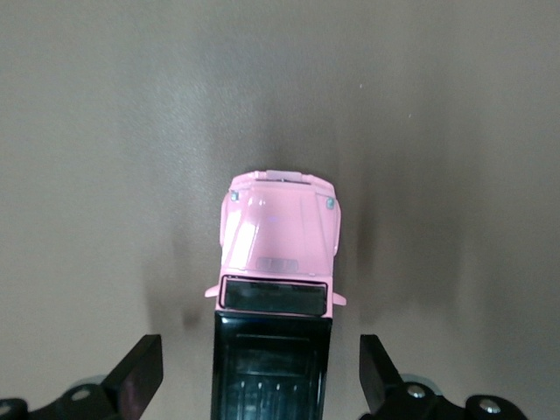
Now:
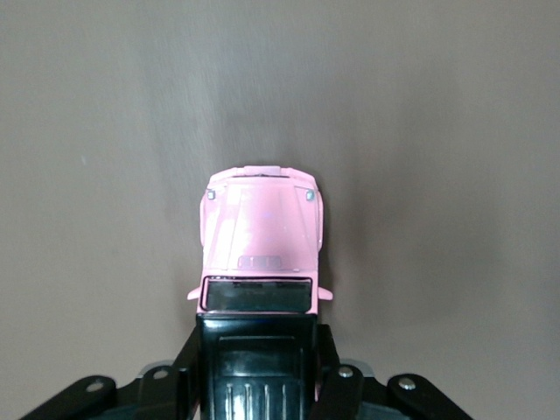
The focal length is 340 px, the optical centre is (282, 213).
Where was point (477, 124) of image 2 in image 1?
out of view
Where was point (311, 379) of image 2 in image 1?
moved
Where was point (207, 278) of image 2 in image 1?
moved
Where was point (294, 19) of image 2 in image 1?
out of view
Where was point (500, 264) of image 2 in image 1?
out of view
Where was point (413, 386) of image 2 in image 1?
on the gripper
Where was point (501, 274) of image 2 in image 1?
out of view
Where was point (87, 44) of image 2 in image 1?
out of view
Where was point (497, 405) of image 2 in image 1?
out of view
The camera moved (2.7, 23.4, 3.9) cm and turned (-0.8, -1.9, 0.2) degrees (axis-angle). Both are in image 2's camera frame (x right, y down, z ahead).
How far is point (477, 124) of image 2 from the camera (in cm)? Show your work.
Same point in image 1: out of view, so can't triangulate
Estimated depth ≈ 14.8 cm
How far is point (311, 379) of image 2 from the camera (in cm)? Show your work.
Same point in image 1: it moved, so can't triangulate
Estimated depth ≈ 12.4 cm
